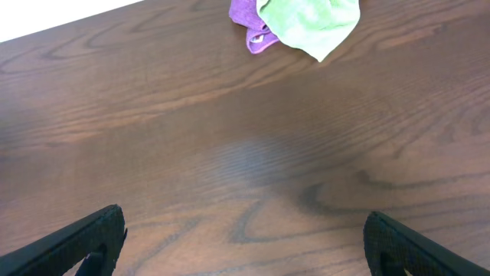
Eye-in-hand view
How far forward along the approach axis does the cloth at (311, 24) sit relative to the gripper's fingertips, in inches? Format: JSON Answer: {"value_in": 15.3}
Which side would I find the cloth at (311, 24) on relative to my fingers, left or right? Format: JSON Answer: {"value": "right"}
